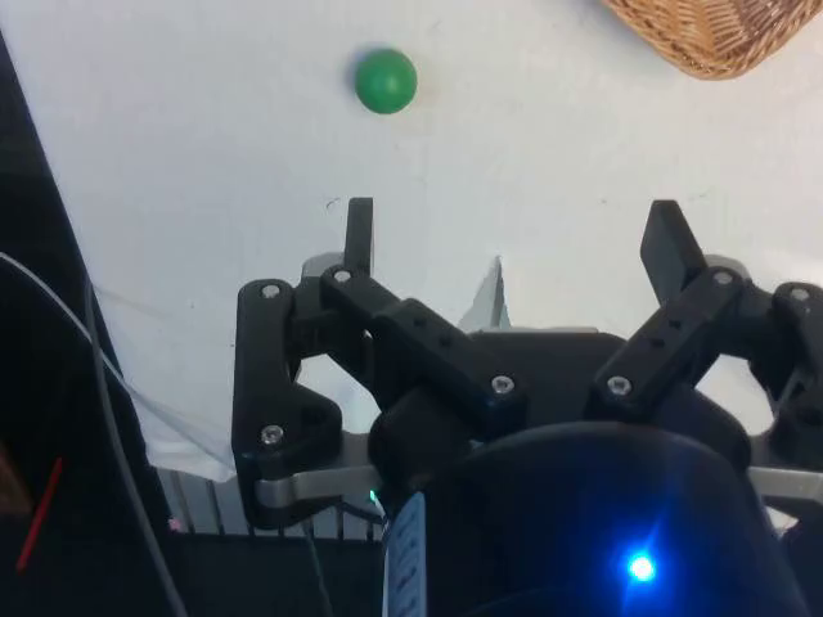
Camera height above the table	52.3 centimeters
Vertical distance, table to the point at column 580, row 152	0.0 centimeters
